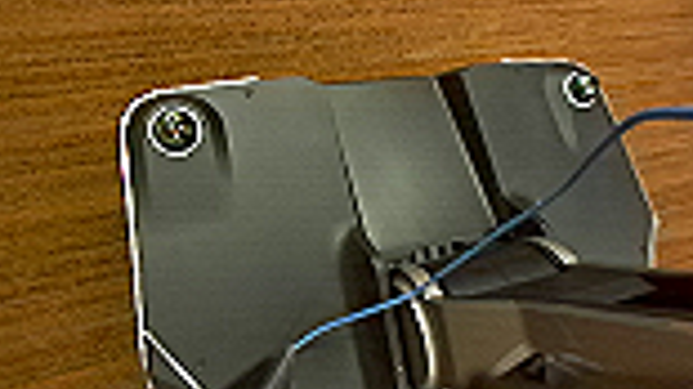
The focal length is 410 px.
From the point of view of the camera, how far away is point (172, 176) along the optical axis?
413mm

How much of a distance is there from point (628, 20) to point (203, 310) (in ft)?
4.164

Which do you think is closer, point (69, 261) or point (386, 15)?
point (69, 261)

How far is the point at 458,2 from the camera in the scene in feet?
2.996

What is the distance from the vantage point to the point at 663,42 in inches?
43.81

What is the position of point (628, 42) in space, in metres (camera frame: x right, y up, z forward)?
(0.747, 0.404, 1.068)

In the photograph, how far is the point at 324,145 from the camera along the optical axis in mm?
463

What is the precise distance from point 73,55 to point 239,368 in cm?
60.7

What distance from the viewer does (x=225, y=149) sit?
436mm

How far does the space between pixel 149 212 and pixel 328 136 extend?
0.204m

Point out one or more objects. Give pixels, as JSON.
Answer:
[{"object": "blue cable", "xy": [498, 234]}]

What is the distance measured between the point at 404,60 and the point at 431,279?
0.610 metres

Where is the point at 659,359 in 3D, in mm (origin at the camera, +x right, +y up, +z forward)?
(139, -74, 180)

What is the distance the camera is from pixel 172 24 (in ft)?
2.379

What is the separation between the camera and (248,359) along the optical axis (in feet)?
1.263

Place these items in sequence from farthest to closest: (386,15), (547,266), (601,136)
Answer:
(386,15)
(601,136)
(547,266)

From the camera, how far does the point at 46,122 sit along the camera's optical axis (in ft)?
2.133

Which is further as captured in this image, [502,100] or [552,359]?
[502,100]
